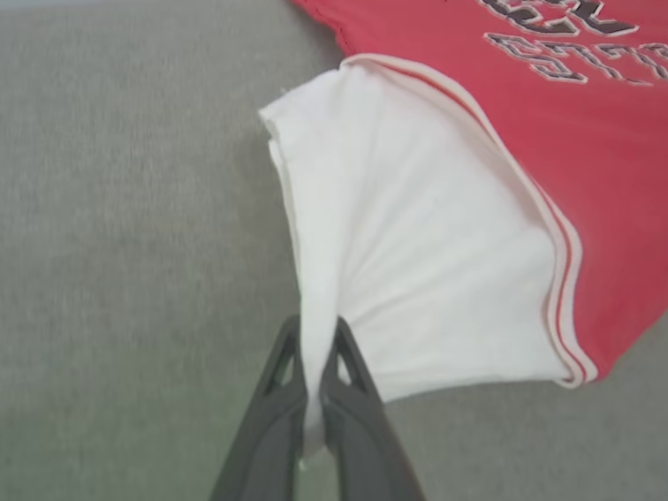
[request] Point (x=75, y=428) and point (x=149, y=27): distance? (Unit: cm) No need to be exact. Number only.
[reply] 22
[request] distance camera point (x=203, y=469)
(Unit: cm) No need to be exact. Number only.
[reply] 15
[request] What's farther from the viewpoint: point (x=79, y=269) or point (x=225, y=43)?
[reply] point (x=225, y=43)
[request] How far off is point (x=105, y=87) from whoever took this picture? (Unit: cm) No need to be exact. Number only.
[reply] 23
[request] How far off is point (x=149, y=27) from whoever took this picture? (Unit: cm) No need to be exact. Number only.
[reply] 26
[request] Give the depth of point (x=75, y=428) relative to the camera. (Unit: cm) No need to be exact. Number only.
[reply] 16
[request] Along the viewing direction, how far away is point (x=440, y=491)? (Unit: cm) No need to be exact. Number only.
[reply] 16
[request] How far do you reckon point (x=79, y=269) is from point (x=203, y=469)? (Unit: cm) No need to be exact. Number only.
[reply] 10
